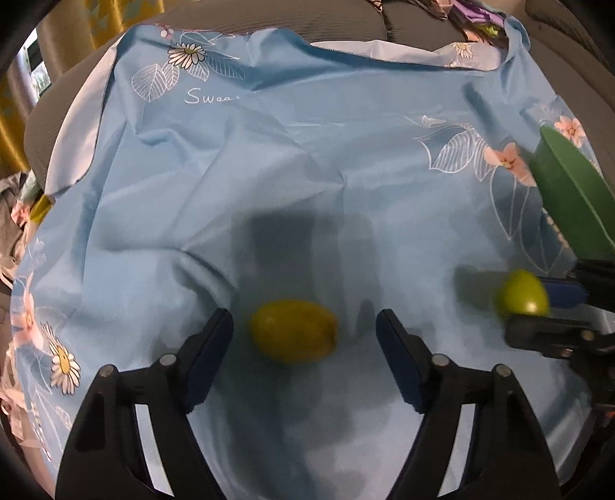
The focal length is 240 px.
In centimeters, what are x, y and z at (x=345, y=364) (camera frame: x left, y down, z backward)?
(-2.1, 6.3, -11.9)

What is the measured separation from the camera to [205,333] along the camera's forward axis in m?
0.086

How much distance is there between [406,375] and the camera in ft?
0.239

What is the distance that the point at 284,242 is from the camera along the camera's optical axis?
0.145 metres

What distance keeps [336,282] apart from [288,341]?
5.5cm

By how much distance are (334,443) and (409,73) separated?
0.547 metres

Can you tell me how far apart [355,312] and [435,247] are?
7.7 cm

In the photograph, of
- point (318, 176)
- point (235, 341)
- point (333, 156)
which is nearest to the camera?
point (235, 341)

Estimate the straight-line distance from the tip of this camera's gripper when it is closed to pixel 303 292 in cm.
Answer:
1.5

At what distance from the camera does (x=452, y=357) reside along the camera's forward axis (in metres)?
0.115

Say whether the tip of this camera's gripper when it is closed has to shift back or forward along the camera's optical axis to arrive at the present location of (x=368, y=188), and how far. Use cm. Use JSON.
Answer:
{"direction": "forward", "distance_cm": 2.1}

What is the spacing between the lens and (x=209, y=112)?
25.2 centimetres

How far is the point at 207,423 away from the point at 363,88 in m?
0.410

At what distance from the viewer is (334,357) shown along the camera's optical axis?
0.121 meters

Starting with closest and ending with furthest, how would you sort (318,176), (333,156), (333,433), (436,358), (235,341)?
(436,358) < (333,433) < (235,341) < (318,176) < (333,156)

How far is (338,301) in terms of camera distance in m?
0.138

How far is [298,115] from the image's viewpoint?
238 millimetres

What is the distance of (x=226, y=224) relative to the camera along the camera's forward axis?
13.1 cm

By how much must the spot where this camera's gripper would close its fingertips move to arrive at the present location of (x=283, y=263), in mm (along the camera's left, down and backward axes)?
(15, -27, -16)

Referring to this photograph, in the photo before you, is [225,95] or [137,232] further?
[225,95]

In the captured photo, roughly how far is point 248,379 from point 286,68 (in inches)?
15.58

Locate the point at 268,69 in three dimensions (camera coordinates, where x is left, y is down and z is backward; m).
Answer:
(0.059, -0.273, -0.272)

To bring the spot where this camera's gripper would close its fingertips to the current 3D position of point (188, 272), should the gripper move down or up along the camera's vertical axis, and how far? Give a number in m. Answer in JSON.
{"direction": "up", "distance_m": 0.024}

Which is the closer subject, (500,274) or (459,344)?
(459,344)

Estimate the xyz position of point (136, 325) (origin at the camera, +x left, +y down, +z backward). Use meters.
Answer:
(0.100, 0.043, -0.105)

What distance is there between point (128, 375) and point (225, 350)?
46 millimetres

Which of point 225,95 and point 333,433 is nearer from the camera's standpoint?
point 333,433
